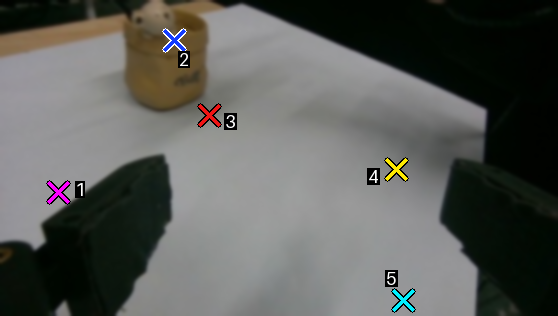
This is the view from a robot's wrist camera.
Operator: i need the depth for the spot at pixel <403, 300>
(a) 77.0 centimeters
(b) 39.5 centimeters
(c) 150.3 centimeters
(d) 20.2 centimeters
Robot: (d) 20.2 centimeters
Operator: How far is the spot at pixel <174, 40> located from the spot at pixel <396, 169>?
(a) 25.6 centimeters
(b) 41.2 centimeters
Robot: (a) 25.6 centimeters
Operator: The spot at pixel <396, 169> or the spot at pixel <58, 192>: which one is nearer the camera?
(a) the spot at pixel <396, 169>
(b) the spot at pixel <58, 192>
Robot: (b) the spot at pixel <58, 192>
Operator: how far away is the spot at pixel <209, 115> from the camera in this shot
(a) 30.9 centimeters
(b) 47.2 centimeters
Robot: (a) 30.9 centimeters
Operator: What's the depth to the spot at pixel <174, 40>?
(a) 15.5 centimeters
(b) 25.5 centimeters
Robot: (b) 25.5 centimeters
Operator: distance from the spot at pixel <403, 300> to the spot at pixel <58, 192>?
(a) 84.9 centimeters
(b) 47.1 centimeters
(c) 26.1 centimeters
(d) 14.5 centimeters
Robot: (c) 26.1 centimeters
